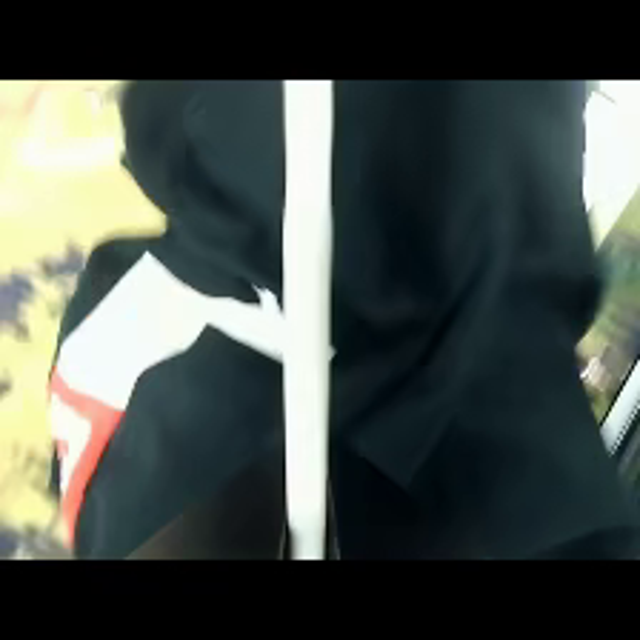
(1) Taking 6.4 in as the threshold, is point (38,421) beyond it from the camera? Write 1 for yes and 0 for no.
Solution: 1
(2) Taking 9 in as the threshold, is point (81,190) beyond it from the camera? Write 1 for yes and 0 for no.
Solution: 1
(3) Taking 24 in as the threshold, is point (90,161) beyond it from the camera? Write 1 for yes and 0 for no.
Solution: 0
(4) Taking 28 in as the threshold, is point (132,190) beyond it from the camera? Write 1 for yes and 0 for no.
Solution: 0
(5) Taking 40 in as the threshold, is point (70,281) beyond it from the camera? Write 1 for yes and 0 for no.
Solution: 0
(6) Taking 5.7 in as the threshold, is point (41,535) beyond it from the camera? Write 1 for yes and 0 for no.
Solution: 1
